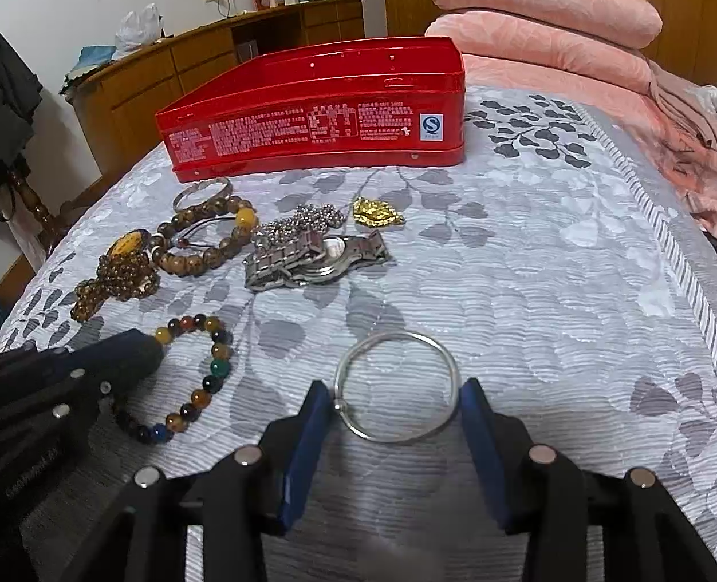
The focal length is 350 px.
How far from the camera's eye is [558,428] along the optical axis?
0.332 ft

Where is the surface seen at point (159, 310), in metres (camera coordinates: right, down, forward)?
(-0.109, 0.009, 0.170)

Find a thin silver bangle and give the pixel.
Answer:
[395,339]

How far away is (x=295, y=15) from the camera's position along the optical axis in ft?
5.519

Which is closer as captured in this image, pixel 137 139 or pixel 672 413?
pixel 672 413

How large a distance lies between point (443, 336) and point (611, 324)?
78 mm

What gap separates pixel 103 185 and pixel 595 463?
2.156 metres

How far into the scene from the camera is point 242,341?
0.149m

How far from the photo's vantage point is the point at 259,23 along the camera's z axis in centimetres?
162.2

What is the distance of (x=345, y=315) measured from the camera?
15.1 cm

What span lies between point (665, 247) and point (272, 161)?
10.83 inches

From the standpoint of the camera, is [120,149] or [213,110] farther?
[120,149]

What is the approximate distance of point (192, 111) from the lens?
22.0 cm

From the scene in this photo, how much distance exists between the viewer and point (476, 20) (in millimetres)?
665

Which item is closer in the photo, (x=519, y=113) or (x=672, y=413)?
(x=672, y=413)

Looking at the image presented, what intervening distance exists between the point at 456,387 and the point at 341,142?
0.590ft

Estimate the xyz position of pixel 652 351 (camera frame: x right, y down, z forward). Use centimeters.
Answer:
(12.7, 2.6, 11.1)

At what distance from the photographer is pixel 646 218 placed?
0.171 metres
